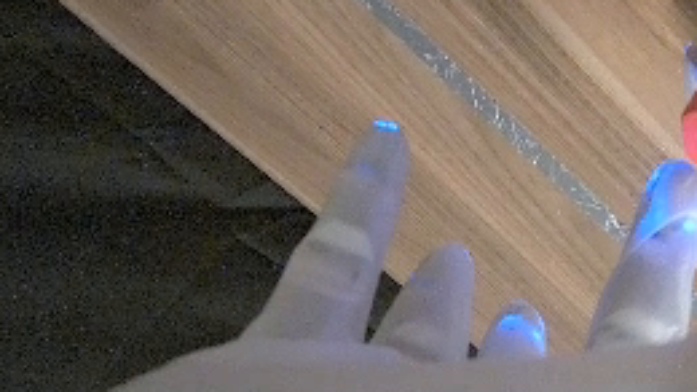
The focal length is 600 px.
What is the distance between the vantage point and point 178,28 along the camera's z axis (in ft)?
1.821

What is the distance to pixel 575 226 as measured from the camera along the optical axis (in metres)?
0.415

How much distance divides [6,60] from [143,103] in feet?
0.309

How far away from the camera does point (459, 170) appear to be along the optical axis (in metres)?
0.456

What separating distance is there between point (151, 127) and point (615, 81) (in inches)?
16.70

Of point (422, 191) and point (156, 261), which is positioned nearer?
point (422, 191)

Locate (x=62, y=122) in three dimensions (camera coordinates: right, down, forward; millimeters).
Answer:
(-217, -48, 604)

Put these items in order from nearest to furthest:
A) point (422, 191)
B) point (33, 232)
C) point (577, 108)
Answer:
point (577, 108) < point (422, 191) < point (33, 232)

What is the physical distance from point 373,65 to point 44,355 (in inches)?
12.48

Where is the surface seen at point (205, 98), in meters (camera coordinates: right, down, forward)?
(-0.111, -0.072, 0.597)

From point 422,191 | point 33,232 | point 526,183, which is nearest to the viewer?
point 526,183

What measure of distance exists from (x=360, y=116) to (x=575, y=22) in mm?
198

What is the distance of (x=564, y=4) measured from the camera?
32.2 cm

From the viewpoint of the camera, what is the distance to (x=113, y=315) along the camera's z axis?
54.7cm

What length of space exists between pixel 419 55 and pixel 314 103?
0.121m

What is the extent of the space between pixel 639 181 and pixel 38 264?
0.455 meters

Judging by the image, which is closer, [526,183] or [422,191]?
[526,183]

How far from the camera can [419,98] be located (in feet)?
1.426

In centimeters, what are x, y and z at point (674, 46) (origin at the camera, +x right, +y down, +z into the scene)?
(16.7, -7.5, 29.4)

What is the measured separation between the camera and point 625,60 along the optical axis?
1.039 ft

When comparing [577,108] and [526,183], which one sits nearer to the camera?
[577,108]

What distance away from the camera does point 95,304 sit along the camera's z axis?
1.798ft

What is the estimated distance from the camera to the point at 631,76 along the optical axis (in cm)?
32.0
